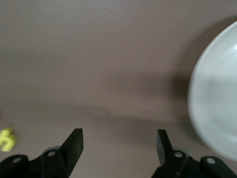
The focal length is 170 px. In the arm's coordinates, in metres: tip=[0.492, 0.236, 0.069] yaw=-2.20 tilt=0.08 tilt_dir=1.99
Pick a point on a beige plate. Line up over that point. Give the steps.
Beige plate: pixel (233, 106)
Spot straight below the gripper: (125, 108)
Offset right in the image ≈ 0.150 m
Offset up in the image ≈ 0.005 m
Image right, in the arm's axes = (cos(yaw), sin(yaw)) = (cos(-2.20), sin(-2.20)) = (-0.589, -0.808)
Image up, in the arm's axes = (-sin(yaw), cos(yaw)) = (0.808, -0.589)
Move = offset right × image right + offset up × image up = 0.150 × (-0.589, -0.808) + 0.005 × (0.808, -0.589) = (-0.084, -0.124) m
New position = tip + move = (0.492, 0.236) + (-0.084, -0.124) = (0.408, 0.112) m
Distance to move = √((-0.084)² + (-0.124)²) = 0.150 m
Lined up before moving (within 0.02 m)? 0.150 ≥ 0.02, so no
